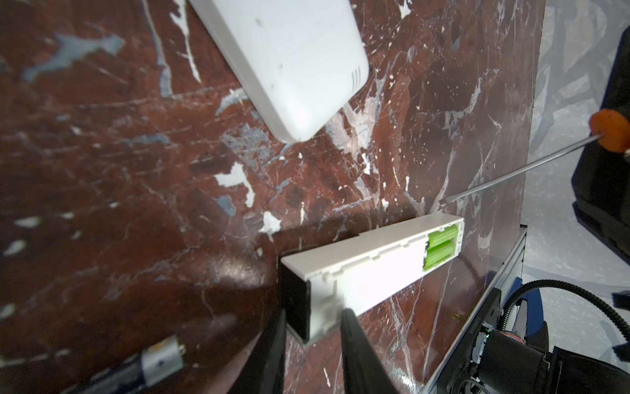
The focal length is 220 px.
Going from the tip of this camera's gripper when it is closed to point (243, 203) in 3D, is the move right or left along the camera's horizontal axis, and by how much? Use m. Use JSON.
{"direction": "left", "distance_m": 0.027}

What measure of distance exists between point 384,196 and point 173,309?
12.1 centimetres

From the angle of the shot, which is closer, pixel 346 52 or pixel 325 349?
pixel 346 52

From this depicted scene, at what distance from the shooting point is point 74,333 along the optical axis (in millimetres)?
61

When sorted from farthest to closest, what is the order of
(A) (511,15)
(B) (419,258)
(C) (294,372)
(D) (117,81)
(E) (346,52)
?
(A) (511,15) → (B) (419,258) → (C) (294,372) → (E) (346,52) → (D) (117,81)

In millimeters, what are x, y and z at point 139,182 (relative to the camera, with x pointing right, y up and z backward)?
(-52, 4, -66)

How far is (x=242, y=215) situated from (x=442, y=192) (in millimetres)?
180

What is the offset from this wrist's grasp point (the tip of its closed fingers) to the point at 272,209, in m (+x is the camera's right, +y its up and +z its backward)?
(-0.017, 0.046, 0.000)

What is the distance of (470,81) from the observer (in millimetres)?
205

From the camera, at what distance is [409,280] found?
128 millimetres

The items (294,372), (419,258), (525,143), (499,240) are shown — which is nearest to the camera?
(294,372)

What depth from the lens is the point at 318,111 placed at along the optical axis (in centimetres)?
8.3

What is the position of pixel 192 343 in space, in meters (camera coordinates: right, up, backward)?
(-0.045, -0.051, -0.081)

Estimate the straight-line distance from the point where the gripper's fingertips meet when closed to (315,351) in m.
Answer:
0.039

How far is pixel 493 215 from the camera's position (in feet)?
1.002

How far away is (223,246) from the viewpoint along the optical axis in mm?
84

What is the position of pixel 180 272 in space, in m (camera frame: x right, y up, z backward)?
(-0.046, -0.024, -0.075)

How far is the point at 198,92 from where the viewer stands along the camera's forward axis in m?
0.072

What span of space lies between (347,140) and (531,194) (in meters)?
0.548

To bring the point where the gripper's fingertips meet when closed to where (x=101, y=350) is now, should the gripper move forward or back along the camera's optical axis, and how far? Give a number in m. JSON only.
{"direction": "back", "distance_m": 0.029}

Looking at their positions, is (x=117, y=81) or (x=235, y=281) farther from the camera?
(x=235, y=281)

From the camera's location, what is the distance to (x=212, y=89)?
0.075 metres

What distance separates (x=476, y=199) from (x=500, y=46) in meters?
0.160

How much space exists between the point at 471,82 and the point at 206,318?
26.6 centimetres

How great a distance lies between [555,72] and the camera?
15.29 inches

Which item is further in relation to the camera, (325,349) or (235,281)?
(325,349)

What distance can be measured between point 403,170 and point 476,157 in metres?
0.146
